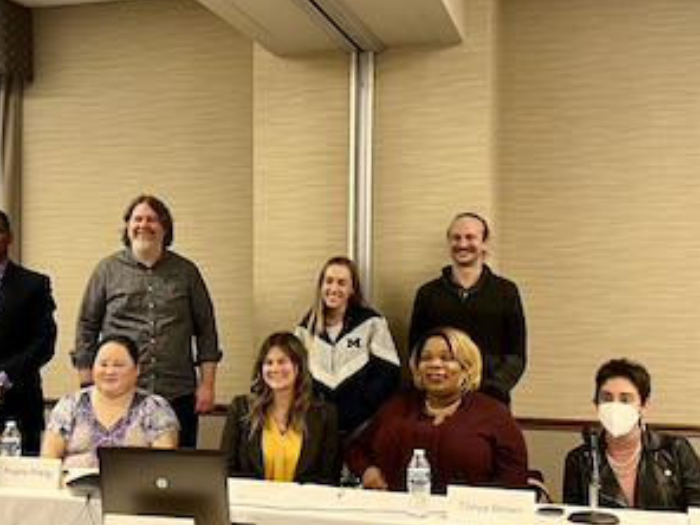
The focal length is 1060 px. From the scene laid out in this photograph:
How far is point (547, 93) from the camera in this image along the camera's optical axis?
523 cm

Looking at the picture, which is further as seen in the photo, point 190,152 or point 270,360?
point 190,152

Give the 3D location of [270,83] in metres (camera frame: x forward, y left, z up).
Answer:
(4.86, 0.37, 0.81)

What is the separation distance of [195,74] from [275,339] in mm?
2408

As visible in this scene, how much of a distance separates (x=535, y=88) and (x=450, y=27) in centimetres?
97

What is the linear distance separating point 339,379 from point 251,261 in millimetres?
1428

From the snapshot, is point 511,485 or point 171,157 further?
point 171,157

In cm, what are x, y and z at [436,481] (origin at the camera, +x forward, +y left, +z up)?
(344, -27, -70)

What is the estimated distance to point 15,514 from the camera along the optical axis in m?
2.90

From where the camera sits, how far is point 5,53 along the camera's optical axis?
18.2 feet

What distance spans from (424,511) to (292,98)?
2.56 metres

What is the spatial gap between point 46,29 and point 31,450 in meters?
2.56

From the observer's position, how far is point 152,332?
14.2 feet

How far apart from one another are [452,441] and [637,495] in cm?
57

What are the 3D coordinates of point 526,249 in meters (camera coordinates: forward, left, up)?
(5.24, -0.84, 0.06)

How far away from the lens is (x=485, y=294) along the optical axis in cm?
441

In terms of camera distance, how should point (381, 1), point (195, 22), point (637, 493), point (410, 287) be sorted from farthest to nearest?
1. point (195, 22)
2. point (410, 287)
3. point (381, 1)
4. point (637, 493)

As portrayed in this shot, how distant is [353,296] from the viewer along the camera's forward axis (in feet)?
14.7

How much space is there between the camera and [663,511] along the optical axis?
3.02m

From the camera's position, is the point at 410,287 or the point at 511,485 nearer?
the point at 511,485

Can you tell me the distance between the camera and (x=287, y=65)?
4.83 m

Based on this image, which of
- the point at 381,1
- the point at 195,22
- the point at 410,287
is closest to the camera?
the point at 381,1

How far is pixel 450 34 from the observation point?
4529 millimetres
